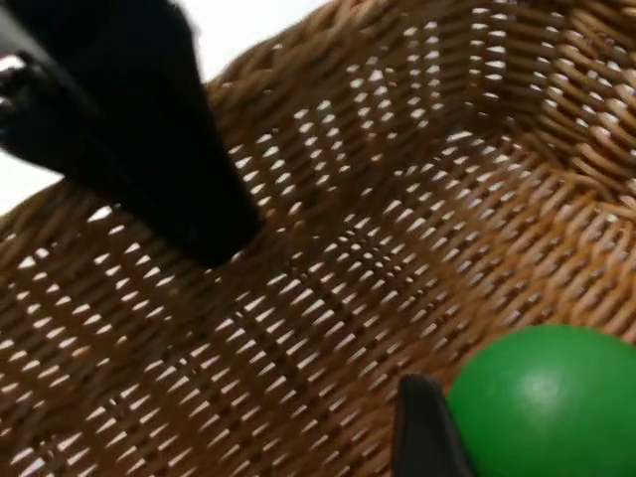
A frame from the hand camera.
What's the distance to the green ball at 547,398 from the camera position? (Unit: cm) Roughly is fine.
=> I'd estimate 10 cm.
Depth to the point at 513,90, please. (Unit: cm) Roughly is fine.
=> It's 24 cm away.
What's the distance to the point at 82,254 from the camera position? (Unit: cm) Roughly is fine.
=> It's about 19 cm away.
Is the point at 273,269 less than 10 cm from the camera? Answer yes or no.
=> no
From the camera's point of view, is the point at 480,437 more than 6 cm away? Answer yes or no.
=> yes
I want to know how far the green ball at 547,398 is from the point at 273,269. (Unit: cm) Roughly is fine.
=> Approximately 15 cm.
